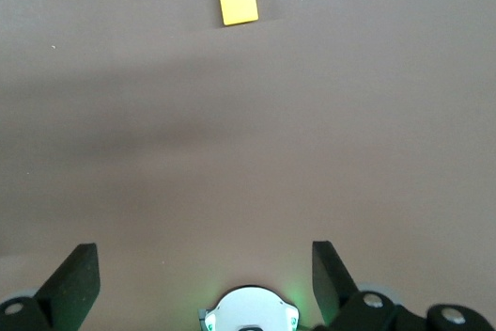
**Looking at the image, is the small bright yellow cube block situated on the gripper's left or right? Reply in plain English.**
Relative to my fingers, the small bright yellow cube block is on my right.

